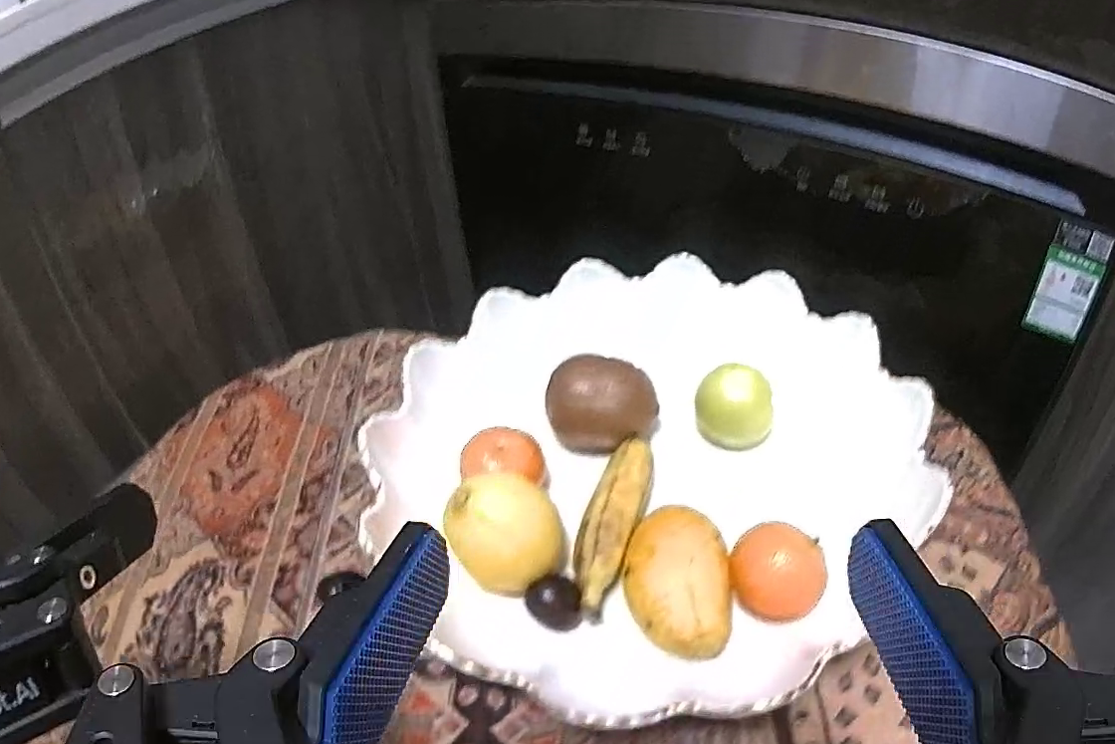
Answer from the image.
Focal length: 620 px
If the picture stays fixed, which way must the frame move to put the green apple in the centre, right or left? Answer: right
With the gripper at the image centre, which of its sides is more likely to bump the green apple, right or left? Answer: right
